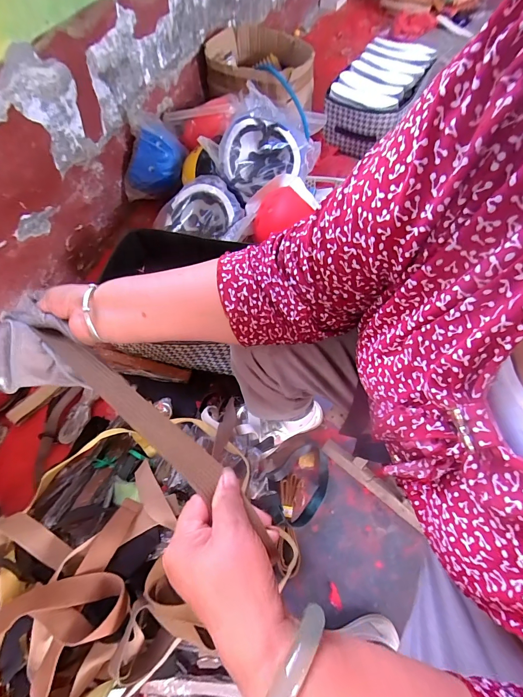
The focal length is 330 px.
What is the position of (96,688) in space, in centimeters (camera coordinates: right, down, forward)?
(-26.1, 53.8, 53.0)

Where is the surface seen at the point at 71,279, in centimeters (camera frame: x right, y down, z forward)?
(-59.2, -21.4, 104.0)

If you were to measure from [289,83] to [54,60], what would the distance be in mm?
696

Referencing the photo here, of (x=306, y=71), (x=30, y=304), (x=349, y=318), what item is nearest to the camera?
(x=349, y=318)

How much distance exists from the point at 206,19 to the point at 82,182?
0.79m

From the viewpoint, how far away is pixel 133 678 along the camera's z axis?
1.657 feet

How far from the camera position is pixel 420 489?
289mm

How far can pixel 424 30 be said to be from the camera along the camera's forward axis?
1.75m

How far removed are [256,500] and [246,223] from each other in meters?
0.72

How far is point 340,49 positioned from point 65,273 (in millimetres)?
1867

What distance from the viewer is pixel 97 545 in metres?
0.56

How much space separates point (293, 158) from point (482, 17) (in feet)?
6.20

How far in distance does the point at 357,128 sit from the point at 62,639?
154.5 centimetres

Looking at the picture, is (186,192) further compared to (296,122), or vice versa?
(296,122)

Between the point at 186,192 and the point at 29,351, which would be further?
the point at 186,192

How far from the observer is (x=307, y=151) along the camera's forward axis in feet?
3.31

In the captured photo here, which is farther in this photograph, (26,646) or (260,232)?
(260,232)

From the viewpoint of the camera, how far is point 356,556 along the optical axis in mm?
699

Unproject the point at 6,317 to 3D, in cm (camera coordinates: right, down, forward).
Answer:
(-28.7, -3.5, 37.7)

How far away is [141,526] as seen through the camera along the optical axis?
57.6cm

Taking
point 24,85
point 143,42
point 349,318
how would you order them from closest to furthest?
point 349,318 → point 24,85 → point 143,42

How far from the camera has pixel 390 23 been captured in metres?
1.82

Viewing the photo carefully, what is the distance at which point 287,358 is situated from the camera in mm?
419
